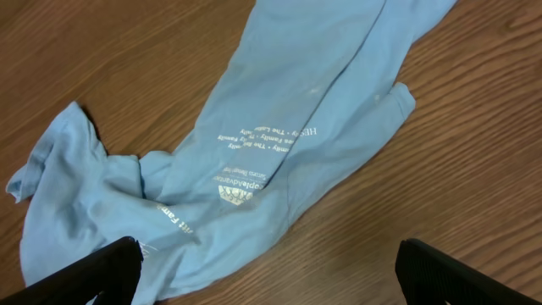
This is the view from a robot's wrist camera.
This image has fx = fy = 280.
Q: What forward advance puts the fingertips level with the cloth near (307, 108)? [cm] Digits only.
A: 21.8
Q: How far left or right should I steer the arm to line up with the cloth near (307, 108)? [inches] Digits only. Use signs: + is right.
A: +1.6
